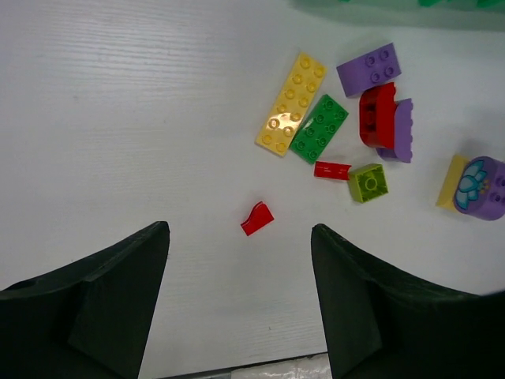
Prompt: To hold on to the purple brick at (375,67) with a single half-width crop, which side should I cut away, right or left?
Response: left

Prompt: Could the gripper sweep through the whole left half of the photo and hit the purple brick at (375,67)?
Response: no

